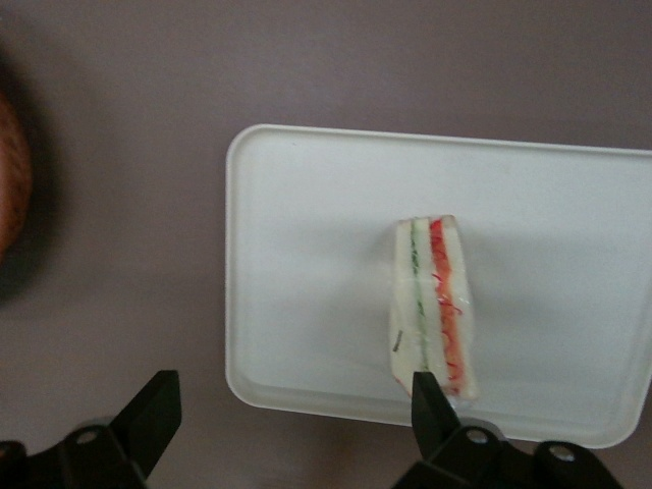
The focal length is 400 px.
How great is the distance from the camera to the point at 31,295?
394 millimetres

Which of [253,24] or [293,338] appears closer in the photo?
[253,24]

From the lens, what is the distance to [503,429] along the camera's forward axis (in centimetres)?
37.5

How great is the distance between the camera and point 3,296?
398mm

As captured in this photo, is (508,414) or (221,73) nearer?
(221,73)

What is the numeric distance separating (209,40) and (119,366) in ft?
1.06

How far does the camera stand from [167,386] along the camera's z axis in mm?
136

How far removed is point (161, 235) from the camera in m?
0.36

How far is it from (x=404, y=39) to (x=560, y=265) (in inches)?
8.90

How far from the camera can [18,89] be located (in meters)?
0.35

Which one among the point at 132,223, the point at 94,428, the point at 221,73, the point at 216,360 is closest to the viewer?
the point at 94,428

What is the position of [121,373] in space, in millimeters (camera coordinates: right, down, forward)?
(-214, 128, 405)

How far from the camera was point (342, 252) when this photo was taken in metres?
0.35

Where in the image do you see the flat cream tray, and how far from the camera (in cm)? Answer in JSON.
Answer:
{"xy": [306, 256], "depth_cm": 35.5}

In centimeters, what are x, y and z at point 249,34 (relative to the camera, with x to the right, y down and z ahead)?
(-6.4, -17.4, 31.7)

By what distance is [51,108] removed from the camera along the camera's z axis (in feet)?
1.14

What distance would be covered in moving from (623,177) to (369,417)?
0.991 ft

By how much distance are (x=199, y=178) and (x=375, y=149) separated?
156 millimetres
